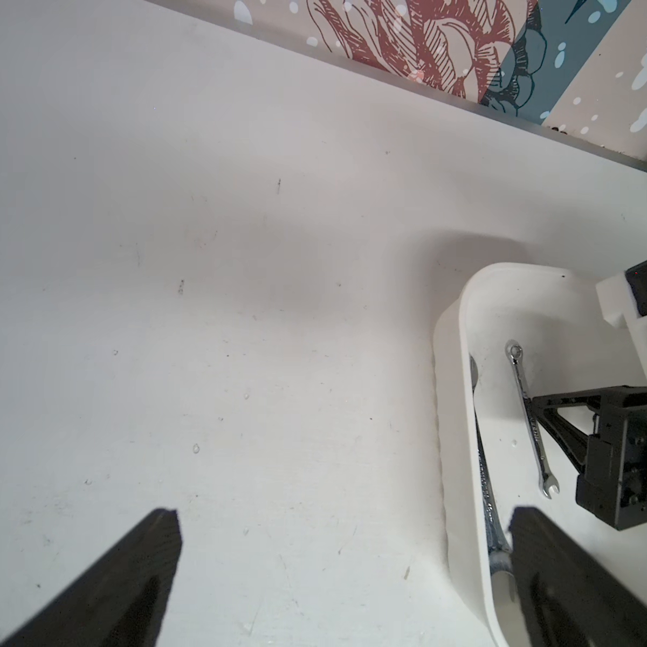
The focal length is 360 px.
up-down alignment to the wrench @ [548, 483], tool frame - Down: 17 centimetres.
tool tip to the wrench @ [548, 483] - 28 centimetres.
